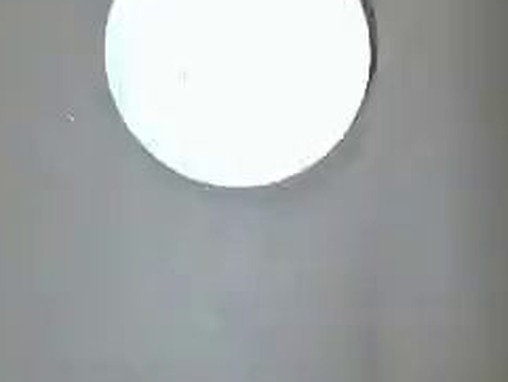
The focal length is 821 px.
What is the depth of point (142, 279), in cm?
61.0
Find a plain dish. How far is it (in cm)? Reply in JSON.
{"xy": [236, 49], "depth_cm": 58.1}
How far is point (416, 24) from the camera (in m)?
0.58
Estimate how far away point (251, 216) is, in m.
0.60
